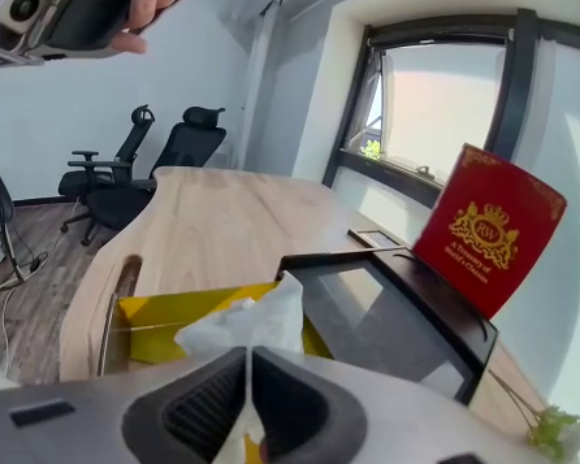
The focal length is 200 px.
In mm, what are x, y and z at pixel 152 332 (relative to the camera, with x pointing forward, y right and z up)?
(147, -132, -99)

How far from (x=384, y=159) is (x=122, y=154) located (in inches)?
76.77

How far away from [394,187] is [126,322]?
1.123 m

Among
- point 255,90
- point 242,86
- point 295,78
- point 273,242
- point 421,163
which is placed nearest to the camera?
point 273,242

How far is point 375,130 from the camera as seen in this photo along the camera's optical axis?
4.162ft

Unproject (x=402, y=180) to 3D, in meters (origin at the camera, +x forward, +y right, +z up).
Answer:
(0.927, 0.558, 0.258)

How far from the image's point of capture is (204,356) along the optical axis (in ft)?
0.255

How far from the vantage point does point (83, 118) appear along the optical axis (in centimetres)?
107.1

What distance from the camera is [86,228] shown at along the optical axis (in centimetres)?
111.7

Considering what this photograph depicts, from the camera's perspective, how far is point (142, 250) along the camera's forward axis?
0.244 meters

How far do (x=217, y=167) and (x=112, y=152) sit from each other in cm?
108.1

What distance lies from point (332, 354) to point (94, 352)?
0.214m

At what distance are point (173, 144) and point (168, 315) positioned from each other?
4.673ft

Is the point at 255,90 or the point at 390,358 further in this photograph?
the point at 255,90

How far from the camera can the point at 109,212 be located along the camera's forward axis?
0.710m

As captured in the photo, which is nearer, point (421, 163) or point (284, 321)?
point (284, 321)

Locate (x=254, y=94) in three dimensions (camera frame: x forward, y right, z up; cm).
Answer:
(143.1, -24.8, 114.3)

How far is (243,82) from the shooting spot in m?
1.622

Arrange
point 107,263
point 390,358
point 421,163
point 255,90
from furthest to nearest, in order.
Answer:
point 255,90
point 421,163
point 107,263
point 390,358

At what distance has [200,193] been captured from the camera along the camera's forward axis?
50.8 cm

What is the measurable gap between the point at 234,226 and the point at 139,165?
186.9cm

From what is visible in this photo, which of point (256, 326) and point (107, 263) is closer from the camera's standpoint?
point (256, 326)

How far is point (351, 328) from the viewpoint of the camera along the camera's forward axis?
0.531 feet
